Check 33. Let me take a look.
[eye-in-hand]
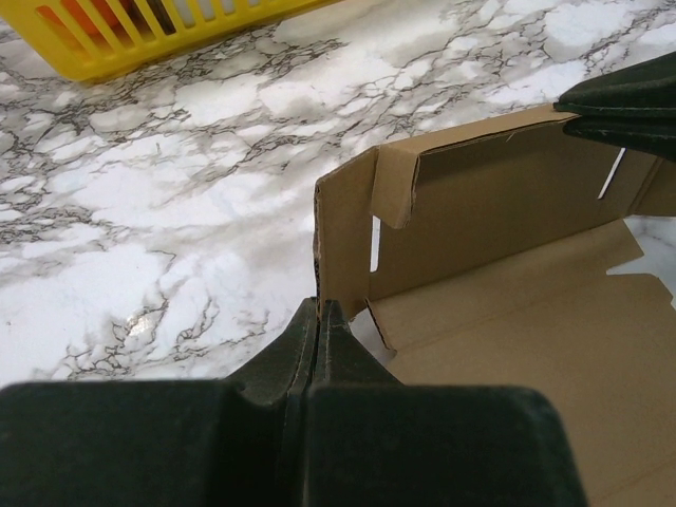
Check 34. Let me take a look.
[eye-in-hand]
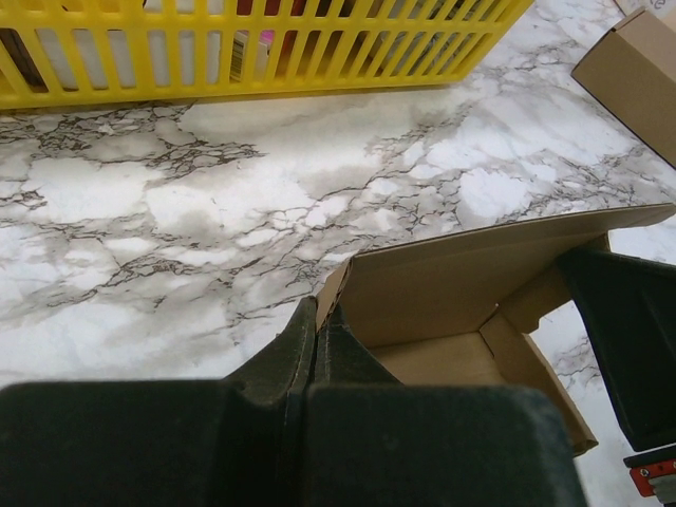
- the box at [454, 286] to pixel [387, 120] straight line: 176 millimetres
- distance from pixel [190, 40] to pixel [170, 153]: 64 millimetres
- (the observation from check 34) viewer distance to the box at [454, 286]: 181 millimetres
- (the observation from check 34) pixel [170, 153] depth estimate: 246 millimetres
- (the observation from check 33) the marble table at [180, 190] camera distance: 249 millimetres
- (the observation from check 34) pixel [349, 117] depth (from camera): 302 millimetres
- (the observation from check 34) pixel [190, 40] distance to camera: 216 millimetres
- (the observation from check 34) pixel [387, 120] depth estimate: 312 millimetres
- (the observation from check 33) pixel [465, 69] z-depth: 281 millimetres
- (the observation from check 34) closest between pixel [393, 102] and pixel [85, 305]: pixel [85, 305]
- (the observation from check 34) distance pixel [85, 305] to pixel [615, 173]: 421 millimetres
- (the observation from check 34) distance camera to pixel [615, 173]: 369 millimetres
